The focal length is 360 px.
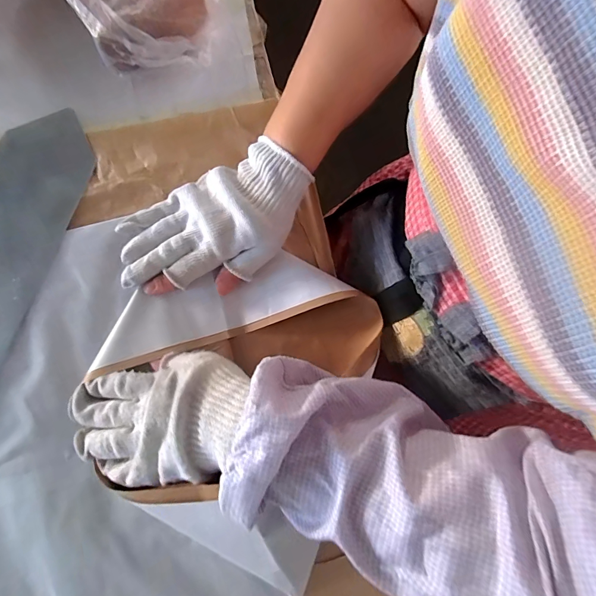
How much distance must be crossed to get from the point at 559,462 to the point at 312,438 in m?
0.127

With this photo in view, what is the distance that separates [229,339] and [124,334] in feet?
0.307

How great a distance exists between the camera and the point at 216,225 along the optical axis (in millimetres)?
308

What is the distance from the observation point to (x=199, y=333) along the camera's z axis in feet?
1.061

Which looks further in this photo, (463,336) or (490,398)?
(490,398)

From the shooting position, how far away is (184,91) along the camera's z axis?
1.209 feet

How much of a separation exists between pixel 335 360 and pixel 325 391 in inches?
3.83

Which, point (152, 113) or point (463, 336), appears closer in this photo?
point (463, 336)

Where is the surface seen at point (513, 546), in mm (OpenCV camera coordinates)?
(100, 118, 185)

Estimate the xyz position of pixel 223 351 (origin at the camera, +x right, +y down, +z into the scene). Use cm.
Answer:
(-6.9, 4.8, 32.7)

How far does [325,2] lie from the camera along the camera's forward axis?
299 millimetres

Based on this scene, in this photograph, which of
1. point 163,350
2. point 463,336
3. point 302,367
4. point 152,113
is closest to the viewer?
point 463,336

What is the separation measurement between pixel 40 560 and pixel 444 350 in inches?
14.52

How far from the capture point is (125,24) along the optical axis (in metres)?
0.313

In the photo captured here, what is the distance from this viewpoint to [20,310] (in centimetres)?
30.7

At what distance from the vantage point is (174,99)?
0.368 metres

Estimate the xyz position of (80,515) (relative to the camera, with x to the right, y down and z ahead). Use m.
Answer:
(-0.184, 0.182, 0.293)

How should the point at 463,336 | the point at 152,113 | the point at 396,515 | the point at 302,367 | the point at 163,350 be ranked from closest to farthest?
the point at 396,515 < the point at 463,336 < the point at 302,367 < the point at 163,350 < the point at 152,113

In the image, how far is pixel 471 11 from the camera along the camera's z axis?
0.673 feet

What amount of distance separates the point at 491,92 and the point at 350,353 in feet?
0.696

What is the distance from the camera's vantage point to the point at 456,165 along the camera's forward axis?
0.235 m

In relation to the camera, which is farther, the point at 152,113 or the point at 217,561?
the point at 152,113

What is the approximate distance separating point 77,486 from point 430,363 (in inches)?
12.54
